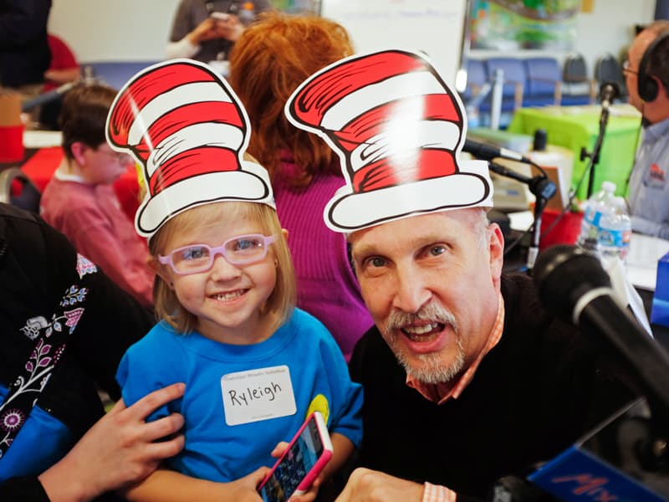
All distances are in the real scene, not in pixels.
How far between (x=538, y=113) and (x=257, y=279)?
4443 millimetres

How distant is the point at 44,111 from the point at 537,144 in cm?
289

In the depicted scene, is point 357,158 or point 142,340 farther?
point 142,340

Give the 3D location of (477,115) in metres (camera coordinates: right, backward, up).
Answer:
(1.32, -6.25, 1.25)

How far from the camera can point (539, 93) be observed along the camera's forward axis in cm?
822

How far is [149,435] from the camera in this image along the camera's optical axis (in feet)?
3.67

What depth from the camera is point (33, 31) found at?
2043 millimetres

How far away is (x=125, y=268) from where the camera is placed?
254cm

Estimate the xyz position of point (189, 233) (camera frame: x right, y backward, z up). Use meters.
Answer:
(-0.25, -1.15, 0.03)

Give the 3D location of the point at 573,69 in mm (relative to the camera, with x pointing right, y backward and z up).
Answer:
(2912, -8266, 2208)

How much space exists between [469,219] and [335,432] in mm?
484

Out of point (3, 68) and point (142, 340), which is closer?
point (142, 340)

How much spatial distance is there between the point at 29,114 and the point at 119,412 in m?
3.42

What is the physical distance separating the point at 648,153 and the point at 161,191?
2337mm

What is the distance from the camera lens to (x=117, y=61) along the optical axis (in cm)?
596

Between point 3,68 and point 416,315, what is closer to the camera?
point 416,315

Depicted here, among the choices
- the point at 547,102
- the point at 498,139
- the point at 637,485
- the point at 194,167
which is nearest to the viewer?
the point at 637,485

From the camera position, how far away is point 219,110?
1.15 meters

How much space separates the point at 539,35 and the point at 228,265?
8497 mm

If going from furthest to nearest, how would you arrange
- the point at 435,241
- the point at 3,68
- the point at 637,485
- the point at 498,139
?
the point at 498,139
the point at 3,68
the point at 435,241
the point at 637,485

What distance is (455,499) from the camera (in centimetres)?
88

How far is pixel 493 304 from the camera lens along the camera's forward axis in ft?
3.32

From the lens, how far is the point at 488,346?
3.38 ft
